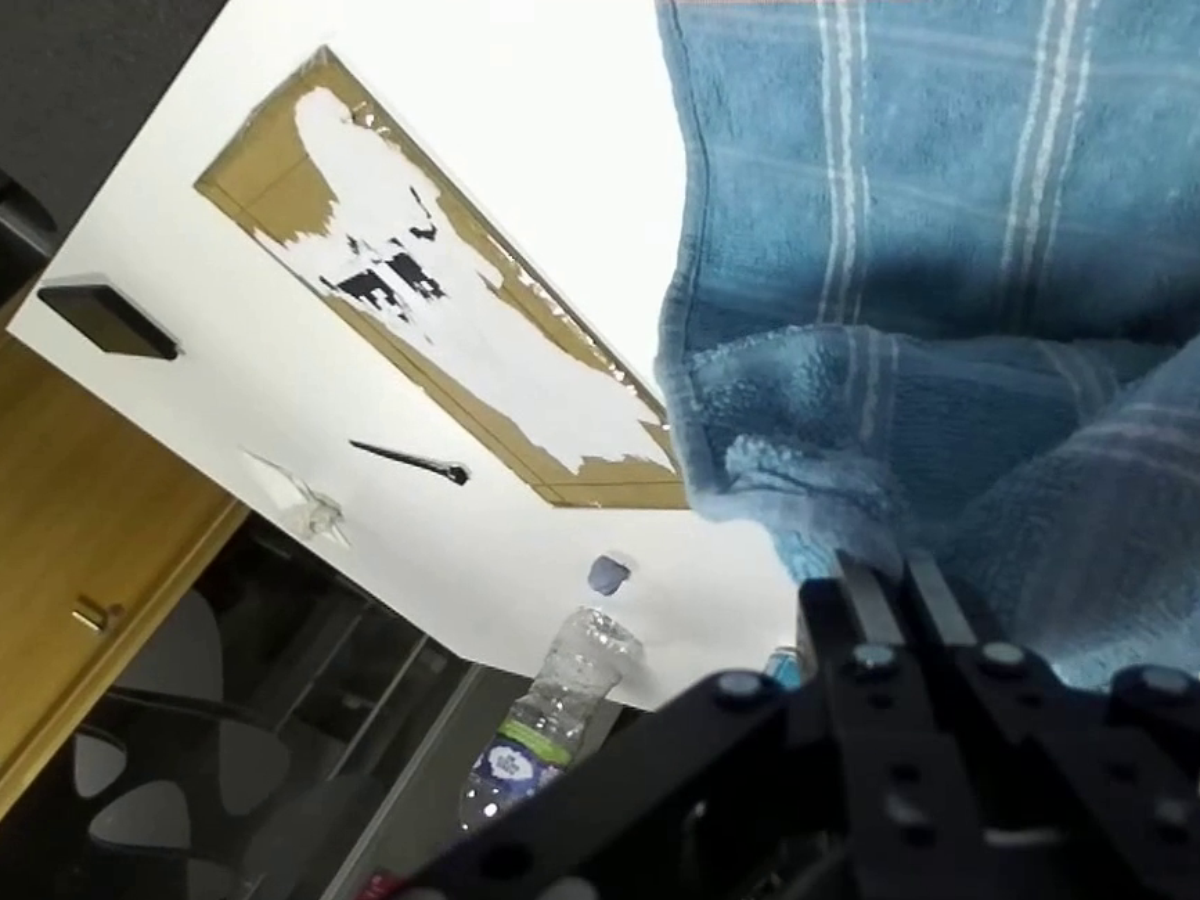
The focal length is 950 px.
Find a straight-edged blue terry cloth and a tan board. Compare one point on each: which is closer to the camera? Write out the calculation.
Straight-edged blue terry cloth: pixel (1132, 323), depth ~ 27.1 cm
Tan board: pixel (418, 274), depth ~ 47.8 cm
Depths: 27.1 < 47.8
Answer: straight-edged blue terry cloth
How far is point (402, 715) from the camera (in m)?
4.049
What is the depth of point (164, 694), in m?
3.349
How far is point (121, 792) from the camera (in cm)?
324.4
